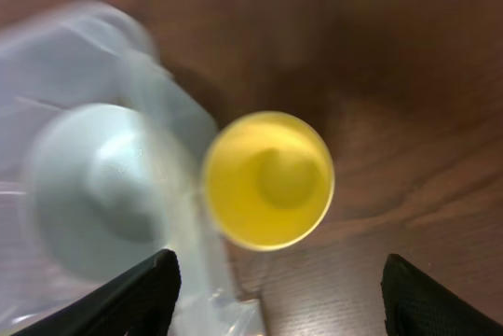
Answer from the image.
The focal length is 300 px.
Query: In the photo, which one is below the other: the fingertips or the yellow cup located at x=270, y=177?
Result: The fingertips.
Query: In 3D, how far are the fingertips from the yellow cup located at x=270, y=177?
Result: 15.3 cm.
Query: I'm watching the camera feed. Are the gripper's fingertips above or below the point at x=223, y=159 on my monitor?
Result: Below.
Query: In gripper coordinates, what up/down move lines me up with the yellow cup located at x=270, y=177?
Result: Down: 3.9 cm.
